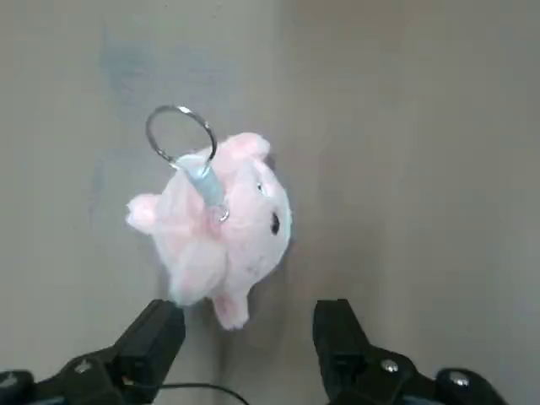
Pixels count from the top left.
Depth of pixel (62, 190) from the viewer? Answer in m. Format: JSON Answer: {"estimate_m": 0.210}
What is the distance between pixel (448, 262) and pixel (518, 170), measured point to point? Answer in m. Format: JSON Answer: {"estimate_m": 0.087}
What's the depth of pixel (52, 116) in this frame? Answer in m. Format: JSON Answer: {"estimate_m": 0.213}
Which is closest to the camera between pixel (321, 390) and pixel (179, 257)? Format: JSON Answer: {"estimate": "pixel (179, 257)"}
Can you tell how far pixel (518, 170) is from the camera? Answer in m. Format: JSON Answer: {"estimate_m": 0.235}
